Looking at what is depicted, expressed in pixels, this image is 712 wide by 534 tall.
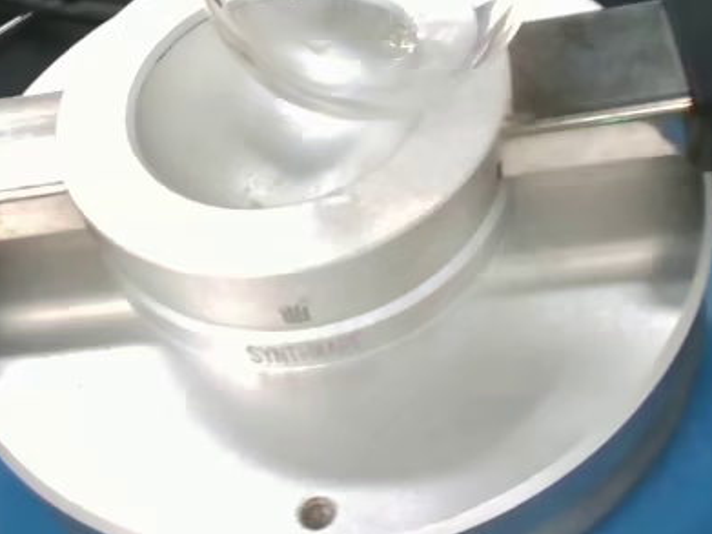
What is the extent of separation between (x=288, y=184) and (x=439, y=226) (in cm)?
2.9

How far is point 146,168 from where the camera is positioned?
18.8 centimetres

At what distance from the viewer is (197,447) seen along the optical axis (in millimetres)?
183

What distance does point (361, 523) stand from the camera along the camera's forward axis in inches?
6.82

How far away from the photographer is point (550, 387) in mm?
183

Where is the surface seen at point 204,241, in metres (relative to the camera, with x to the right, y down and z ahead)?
(-0.024, -0.004, 0.177)

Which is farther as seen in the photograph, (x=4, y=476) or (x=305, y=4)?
(x=4, y=476)

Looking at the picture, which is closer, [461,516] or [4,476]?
[461,516]

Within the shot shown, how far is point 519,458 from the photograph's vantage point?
0.581ft

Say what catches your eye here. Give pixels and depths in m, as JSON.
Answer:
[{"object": "heater", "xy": [339, 354], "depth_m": 0.188}]

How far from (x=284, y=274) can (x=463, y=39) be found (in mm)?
46

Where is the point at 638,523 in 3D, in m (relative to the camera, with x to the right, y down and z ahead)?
(0.050, 0.046, 0.203)

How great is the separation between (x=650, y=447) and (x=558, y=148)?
56 mm

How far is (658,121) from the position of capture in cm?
18.5

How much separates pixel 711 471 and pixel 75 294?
4.74 inches

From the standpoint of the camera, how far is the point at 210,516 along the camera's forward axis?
17.6 centimetres

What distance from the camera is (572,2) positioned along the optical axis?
0.733 feet
